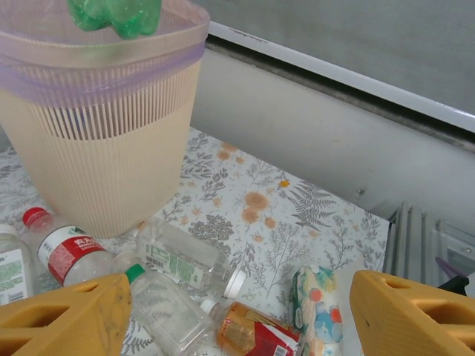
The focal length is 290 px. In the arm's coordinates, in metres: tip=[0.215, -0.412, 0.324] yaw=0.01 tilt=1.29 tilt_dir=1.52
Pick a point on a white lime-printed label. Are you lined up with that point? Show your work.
White lime-printed label: at (165, 261)
Going straight down, the gripper lands: below the picture
Error right in the picture ≈ -0.053 m
Error up in the picture ≈ 0.178 m
Picture right, in the arm's axes = (cos(yaw), sin(yaw)) = (cos(0.01), sin(0.01)) = (1.000, 0.010)
Picture up, in the arm's axes = (-sin(yaw), cos(yaw)) = (-0.010, 1.000)
Move = error right * picture right + error up * picture up = -0.053 * (1.000, 0.010) + 0.178 * (-0.010, 1.000) = (-0.055, 0.177) m
New position = tip + move = (0.215, -0.412) + (-0.055, 0.177) = (0.160, -0.235) m
Length of the move = sqrt((-0.055)^2 + 0.177^2) = 0.185 m
Lined up (within 0.02 m)? 0.185 >= 0.02, so no
